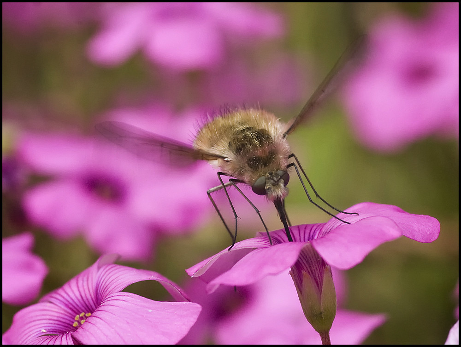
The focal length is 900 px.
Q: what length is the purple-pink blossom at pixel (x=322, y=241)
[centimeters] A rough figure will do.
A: approximately 2 cm
